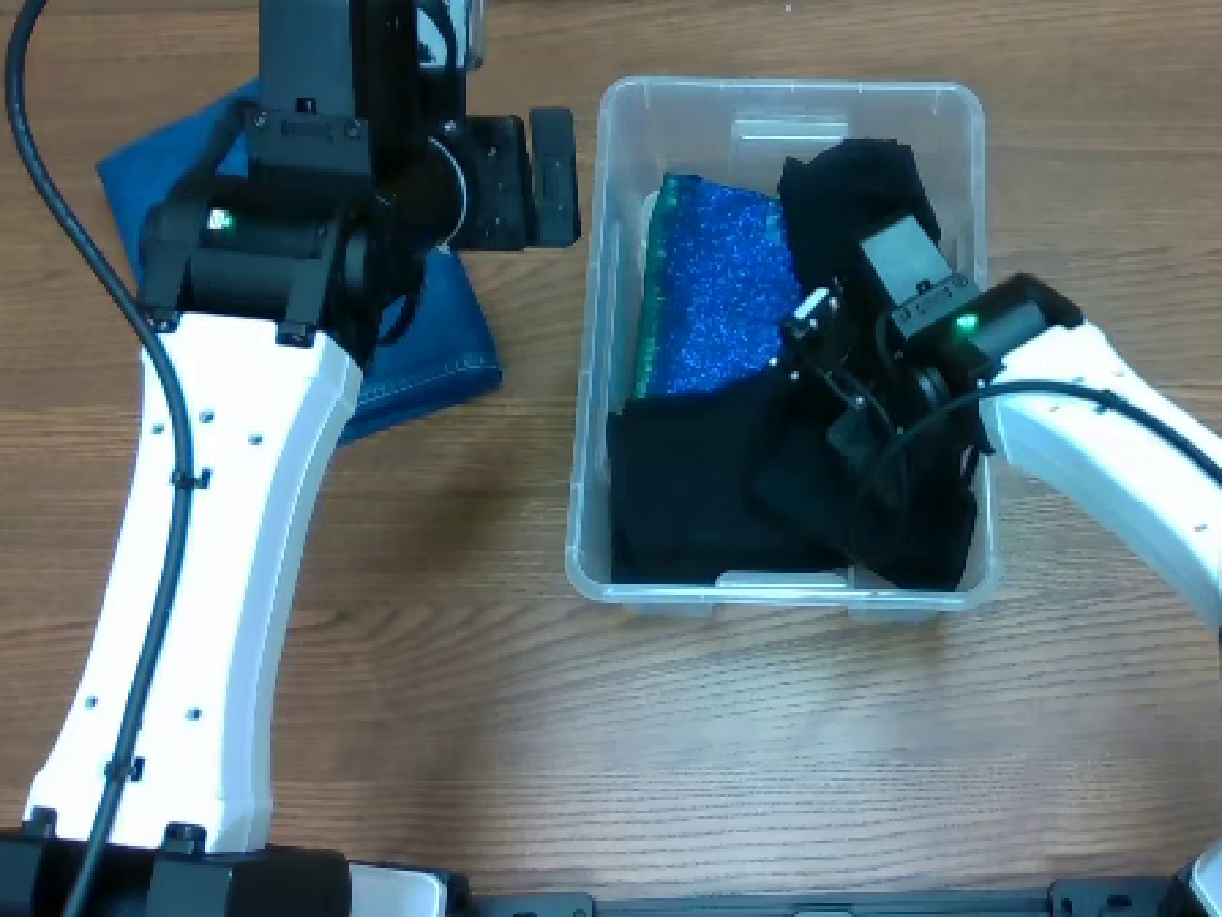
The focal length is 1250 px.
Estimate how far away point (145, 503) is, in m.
0.418
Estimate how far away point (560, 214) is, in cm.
63.5
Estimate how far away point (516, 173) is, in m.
0.609
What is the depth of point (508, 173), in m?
0.610
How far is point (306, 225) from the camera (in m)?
0.445
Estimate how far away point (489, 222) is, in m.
0.620
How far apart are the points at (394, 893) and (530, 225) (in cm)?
34.0
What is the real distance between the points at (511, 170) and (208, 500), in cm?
25.2
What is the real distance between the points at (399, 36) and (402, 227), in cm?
8.1
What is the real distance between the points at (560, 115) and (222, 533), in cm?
29.4
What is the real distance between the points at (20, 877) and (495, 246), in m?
0.346
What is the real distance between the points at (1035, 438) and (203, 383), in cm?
34.9
